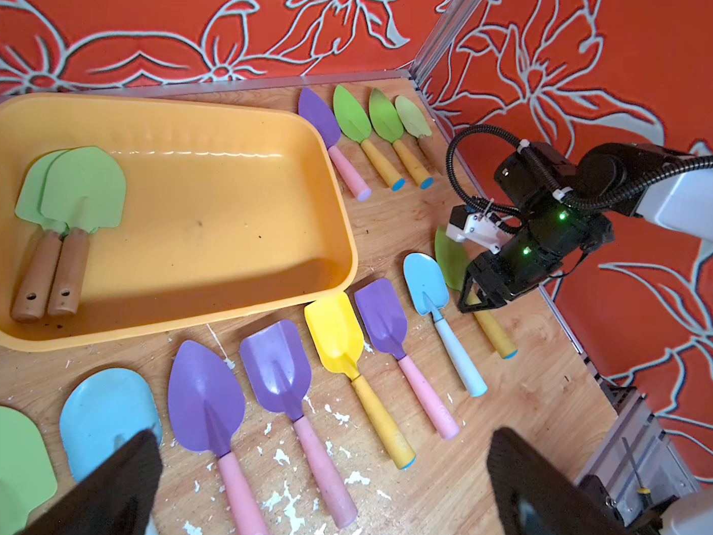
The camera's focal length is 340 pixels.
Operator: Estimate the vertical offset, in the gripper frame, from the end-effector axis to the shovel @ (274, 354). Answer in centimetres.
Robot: 18.1 centimetres down
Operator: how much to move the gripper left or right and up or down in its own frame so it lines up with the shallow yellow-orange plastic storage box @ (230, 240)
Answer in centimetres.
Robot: 11.6 centimetres to the left / 9.5 centimetres down
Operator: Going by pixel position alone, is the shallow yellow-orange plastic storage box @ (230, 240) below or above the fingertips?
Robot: above
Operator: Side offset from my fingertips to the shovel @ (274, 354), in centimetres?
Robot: 5.4 centimetres to the left
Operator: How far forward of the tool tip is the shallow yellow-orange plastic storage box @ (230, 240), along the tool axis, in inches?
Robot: about 13.0 inches
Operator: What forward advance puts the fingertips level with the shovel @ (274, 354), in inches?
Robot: about 9.1 inches
